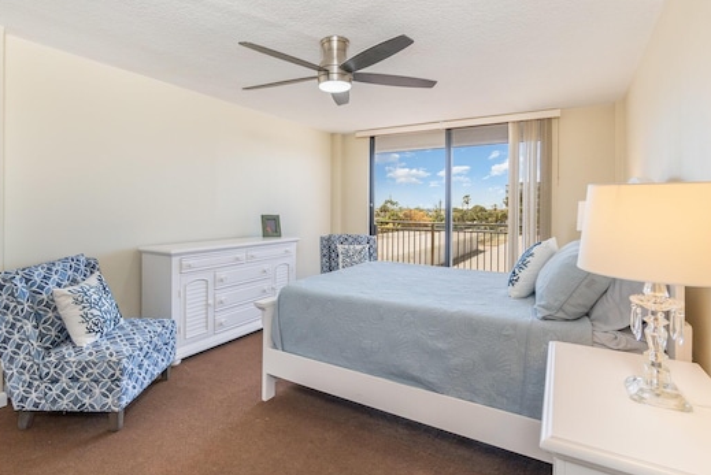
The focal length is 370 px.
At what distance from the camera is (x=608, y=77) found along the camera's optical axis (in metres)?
3.09

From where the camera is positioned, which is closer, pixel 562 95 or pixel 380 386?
pixel 380 386

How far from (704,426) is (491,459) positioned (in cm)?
120

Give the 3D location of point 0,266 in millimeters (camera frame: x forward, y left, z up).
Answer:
(2380, 2267, -179)

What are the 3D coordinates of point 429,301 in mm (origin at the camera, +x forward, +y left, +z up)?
(2157, -419, -361)

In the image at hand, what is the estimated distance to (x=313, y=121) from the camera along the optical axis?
4.73m

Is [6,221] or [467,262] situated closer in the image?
[6,221]

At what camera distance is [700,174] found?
4.70 feet

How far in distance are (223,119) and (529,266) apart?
3.27 metres

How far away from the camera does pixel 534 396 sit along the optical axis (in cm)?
174

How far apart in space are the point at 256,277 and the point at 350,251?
1274 mm

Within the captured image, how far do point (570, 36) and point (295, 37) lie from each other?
1770 millimetres

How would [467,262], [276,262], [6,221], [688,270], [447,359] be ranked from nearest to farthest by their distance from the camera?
1. [688,270]
2. [447,359]
3. [6,221]
4. [276,262]
5. [467,262]

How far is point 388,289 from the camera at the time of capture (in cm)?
248

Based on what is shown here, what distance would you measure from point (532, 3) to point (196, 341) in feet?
11.2

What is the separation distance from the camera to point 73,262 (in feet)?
8.39

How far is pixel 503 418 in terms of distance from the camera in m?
1.80

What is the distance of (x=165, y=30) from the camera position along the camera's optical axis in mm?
2294

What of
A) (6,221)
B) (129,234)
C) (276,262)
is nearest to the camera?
(6,221)

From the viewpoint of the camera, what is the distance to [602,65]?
9.26 feet

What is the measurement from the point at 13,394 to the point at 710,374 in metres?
3.29

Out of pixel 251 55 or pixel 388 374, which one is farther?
pixel 251 55

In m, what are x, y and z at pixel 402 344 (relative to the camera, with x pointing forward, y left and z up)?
(2.07, -0.25, -0.57)
